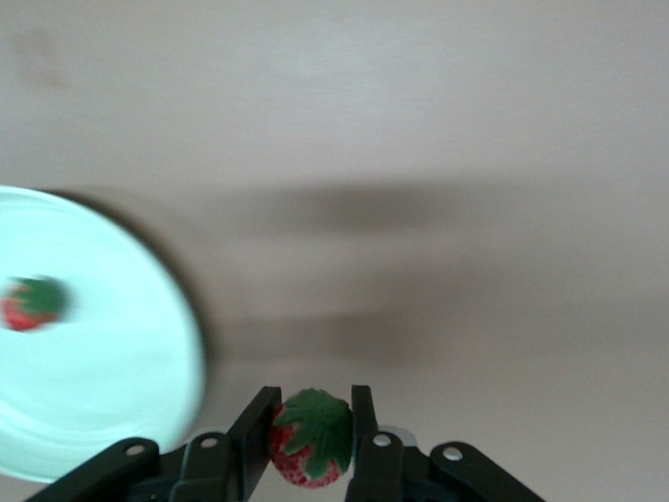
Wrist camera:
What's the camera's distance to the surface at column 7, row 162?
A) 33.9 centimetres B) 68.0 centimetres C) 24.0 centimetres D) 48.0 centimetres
C
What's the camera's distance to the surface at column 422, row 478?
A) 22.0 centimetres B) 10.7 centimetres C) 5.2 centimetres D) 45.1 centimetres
B
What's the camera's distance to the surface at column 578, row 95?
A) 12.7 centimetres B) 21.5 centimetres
B
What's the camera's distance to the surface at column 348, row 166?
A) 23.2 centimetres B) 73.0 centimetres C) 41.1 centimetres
A
